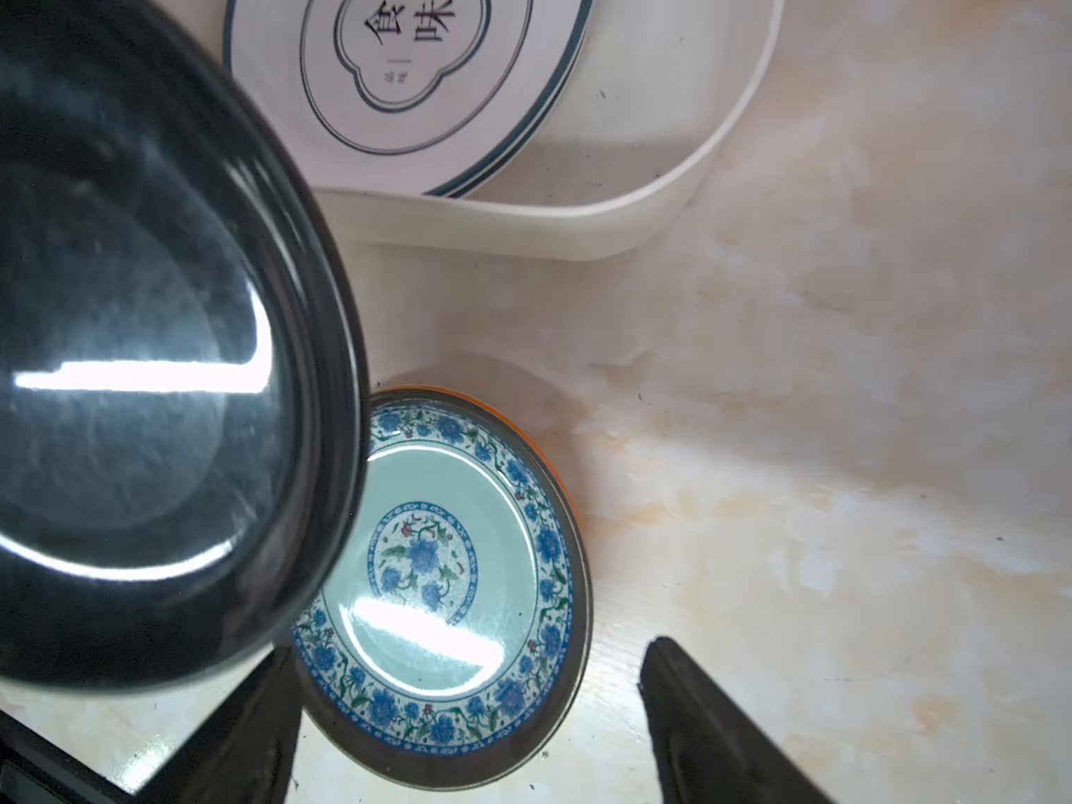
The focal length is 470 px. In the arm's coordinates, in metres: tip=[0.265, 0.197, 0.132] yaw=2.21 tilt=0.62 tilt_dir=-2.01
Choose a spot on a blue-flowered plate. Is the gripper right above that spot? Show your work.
Blue-flowered plate: at (441, 636)
Where the gripper would land: (548, 553)
Offset right in the image ~ -0.049 m
Offset up in the image ~ -0.038 m
Image right, in the arm's axes = (cos(yaw), sin(yaw)) = (cos(2.21), sin(2.21)) = (-0.597, 0.803)
Image up, in the arm's axes = (-sin(yaw), cos(yaw)) = (-0.803, -0.597)
Move = offset right * image right + offset up * image up = -0.049 * (-0.597, 0.803) + (-0.038) * (-0.803, -0.597) = (0.060, -0.017) m
New position = tip + move = (0.265, 0.197) + (0.060, -0.017) = (0.325, 0.180) m
Length of the move = sqrt(0.060**2 + (-0.017)**2) = 0.062 m
Lined up (within 0.02 m)? 0.062 >= 0.02, so no
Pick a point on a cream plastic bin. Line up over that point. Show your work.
Cream plastic bin: at (669, 99)
Where the gripper would land: (548, 553)
Offset right in the image ~ 0.051 m
Offset up in the image ~ 0.175 m
Image right, in the arm's axes = (cos(yaw), sin(yaw)) = (cos(2.21), sin(2.21)) = (-0.597, 0.803)
Image up, in the arm's axes = (-sin(yaw), cos(yaw)) = (-0.803, -0.597)
Move = offset right * image right + offset up * image up = 0.051 * (-0.597, 0.803) + 0.175 * (-0.803, -0.597) = (-0.171, -0.064) m
New position = tip + move = (0.265, 0.197) + (-0.171, -0.064) = (0.094, 0.133) m
Length of the move = sqrt((-0.171)**2 + (-0.064)**2) = 0.183 m
Lined up before the move (within 0.02 m)? 0.183 >= 0.02, so no
